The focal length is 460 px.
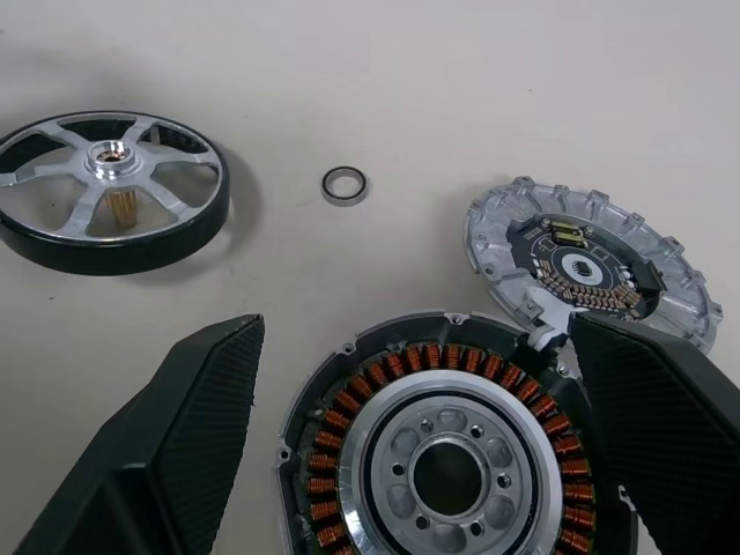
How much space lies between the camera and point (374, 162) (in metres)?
0.200

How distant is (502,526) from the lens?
0.117m

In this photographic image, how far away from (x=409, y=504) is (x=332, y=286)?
8.1cm

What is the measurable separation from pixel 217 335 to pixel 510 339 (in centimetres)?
9.1

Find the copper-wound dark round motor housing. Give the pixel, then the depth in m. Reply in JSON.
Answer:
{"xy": [445, 445], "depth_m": 0.127}

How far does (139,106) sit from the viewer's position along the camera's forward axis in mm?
214

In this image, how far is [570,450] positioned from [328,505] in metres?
0.067

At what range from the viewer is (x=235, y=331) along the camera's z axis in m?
0.085

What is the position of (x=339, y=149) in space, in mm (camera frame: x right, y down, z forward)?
(-11, -57, 204)

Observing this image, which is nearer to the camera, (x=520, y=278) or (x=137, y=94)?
(x=520, y=278)

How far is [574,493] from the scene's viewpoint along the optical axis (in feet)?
0.396

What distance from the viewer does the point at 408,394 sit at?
0.132m

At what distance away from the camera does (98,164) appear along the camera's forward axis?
0.528ft

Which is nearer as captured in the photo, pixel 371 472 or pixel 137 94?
pixel 371 472

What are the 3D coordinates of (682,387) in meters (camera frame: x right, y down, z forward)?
(0.047, 0.016, 0.066)

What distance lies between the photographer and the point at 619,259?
171mm

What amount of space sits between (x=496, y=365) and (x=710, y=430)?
0.249 ft
